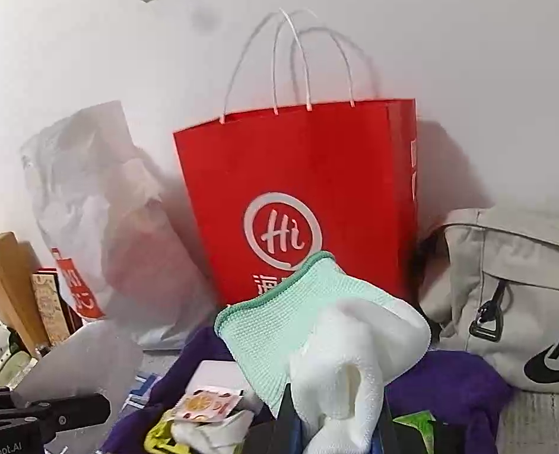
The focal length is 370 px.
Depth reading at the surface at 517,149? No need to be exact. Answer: It's roughly 14 in from the lens.
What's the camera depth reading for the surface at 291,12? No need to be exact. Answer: I'd say 15 in.
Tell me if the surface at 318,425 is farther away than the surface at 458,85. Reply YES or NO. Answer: NO
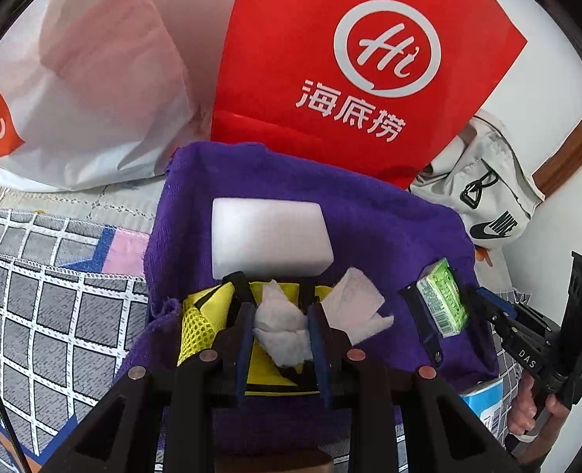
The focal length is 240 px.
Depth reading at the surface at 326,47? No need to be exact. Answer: It's roughly 5 in from the lens.
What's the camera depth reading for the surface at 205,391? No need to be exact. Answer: I'd say 2 in.
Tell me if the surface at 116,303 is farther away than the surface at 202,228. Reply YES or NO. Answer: NO
